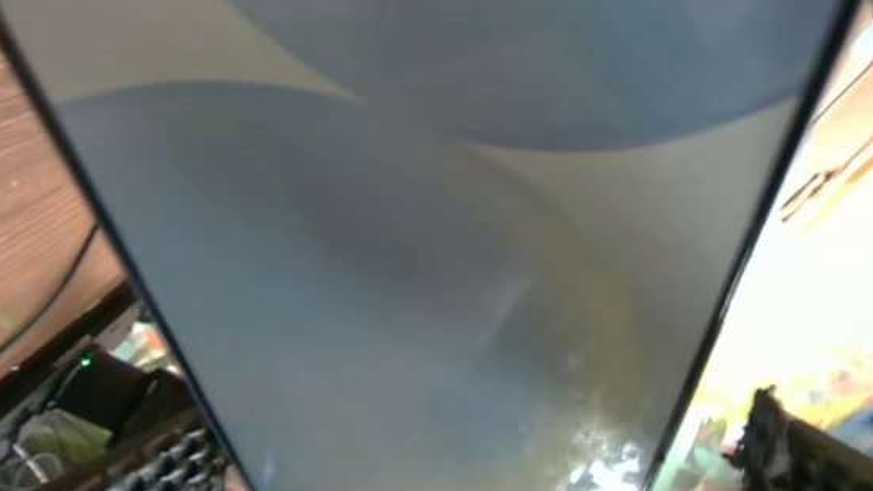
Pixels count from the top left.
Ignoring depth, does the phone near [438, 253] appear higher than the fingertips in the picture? yes
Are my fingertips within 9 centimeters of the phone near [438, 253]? yes
